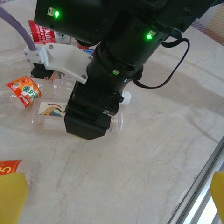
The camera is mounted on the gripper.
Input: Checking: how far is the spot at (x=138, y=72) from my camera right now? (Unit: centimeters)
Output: 22.2 centimeters or so.
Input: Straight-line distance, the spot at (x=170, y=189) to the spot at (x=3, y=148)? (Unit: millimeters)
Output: Looks like 308 millimeters.
